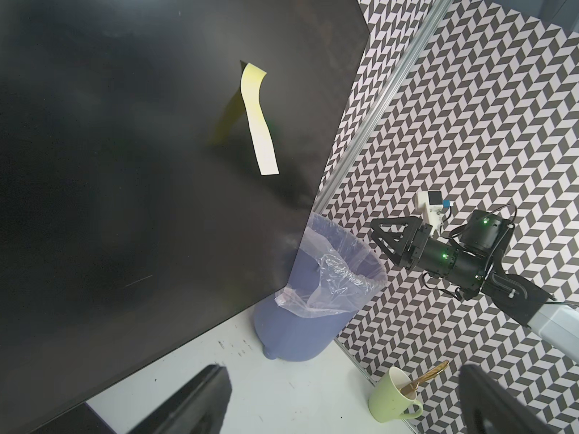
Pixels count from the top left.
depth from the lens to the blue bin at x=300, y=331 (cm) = 49.3
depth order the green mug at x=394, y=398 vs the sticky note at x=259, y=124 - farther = green mug
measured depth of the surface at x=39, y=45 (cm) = 11.3
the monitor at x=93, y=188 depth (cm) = 14.6
